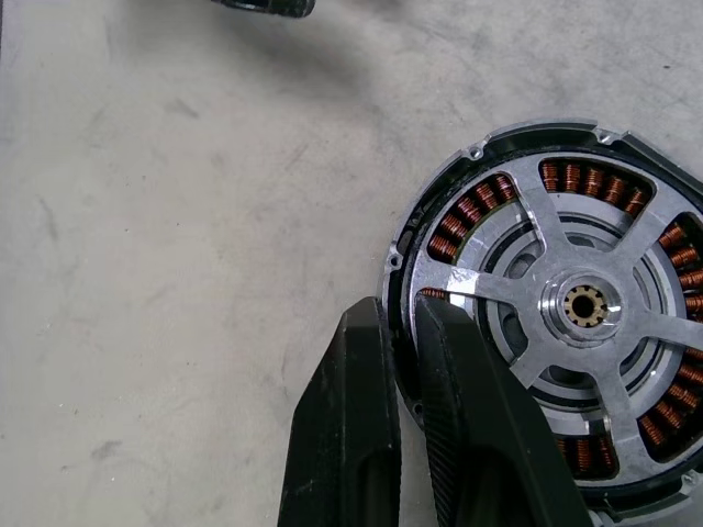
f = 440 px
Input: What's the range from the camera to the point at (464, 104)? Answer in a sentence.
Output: From where the picture was taken, the point at (464, 104) is about 13.4 centimeters away.
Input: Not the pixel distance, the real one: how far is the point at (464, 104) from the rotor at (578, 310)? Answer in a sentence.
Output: The straight-line distance between the point at (464, 104) and the rotor at (578, 310) is 7.2 centimeters.
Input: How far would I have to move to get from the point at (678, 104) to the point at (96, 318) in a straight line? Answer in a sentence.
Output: The point at (678, 104) and the point at (96, 318) are 18.9 centimeters apart.
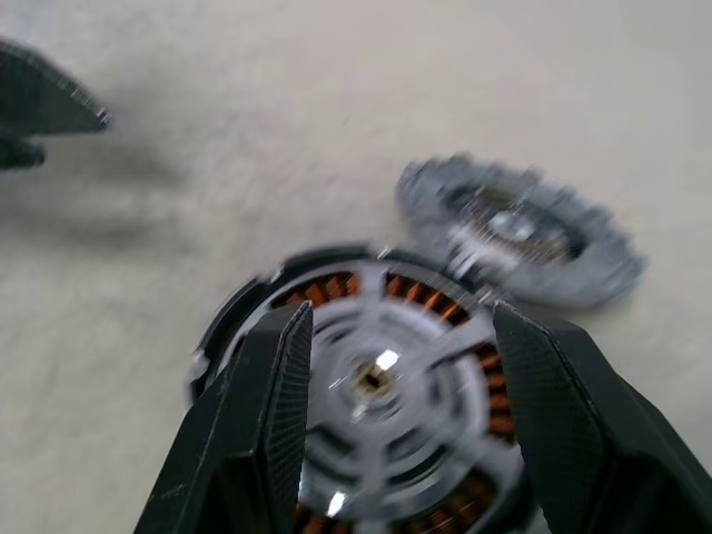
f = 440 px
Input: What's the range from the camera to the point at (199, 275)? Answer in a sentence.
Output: From where the picture was taken, the point at (199, 275) is about 15.3 centimeters away.
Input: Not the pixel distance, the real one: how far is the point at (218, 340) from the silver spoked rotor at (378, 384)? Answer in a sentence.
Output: The straight-line distance between the point at (218, 340) and the silver spoked rotor at (378, 384) is 4.5 centimeters.
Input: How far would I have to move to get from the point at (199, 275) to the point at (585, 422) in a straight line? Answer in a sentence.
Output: The point at (199, 275) and the point at (585, 422) are 12.7 centimeters apart.
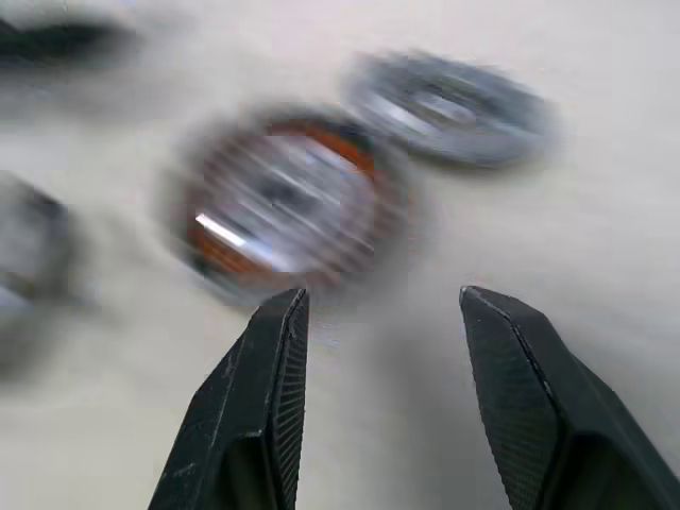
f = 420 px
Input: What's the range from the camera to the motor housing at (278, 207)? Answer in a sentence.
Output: From where the picture was taken, the motor housing at (278, 207) is about 16.5 centimeters away.
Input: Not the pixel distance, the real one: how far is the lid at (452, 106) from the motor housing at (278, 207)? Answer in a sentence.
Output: The straight-line distance between the lid at (452, 106) and the motor housing at (278, 207) is 8.8 centimeters.
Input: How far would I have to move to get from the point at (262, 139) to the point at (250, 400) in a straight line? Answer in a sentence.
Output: The point at (262, 139) and the point at (250, 400) are 14.3 centimeters apart.
